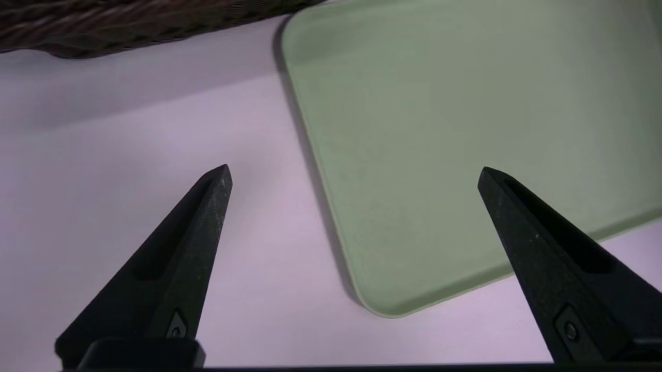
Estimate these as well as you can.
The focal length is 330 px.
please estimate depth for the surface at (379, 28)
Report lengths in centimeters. 30.0 cm
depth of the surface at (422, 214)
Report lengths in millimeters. 291 mm
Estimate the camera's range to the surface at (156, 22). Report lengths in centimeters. 20.2 cm
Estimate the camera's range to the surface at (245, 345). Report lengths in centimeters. 26.6 cm
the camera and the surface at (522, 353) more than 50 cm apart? no
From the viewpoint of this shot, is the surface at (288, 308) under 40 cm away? yes
